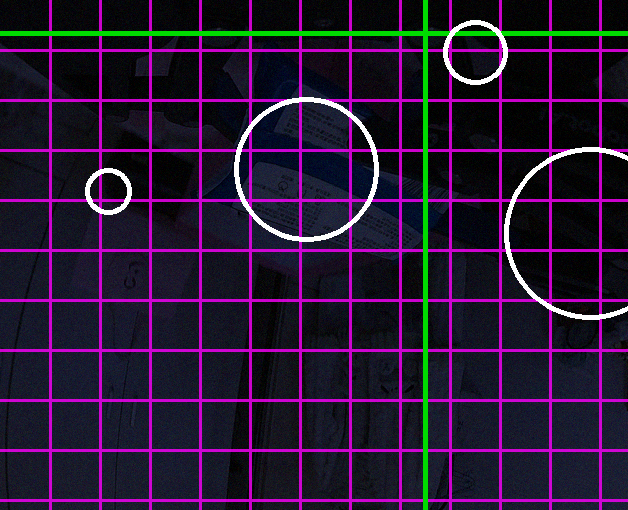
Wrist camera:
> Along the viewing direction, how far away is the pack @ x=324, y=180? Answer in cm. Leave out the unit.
14.3
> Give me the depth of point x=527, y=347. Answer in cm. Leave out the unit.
126.9
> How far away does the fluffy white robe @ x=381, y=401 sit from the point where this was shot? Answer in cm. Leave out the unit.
100.2
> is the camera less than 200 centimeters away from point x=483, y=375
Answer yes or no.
Yes
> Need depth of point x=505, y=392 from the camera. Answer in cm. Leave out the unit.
128.0
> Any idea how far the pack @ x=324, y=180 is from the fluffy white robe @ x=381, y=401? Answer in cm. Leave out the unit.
100.2
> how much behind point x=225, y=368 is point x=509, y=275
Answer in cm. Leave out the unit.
39.1
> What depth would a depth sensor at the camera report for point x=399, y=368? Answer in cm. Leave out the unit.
100.9
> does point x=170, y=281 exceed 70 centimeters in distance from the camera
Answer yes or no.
Yes
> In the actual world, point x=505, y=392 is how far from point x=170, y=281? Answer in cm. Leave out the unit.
135.5
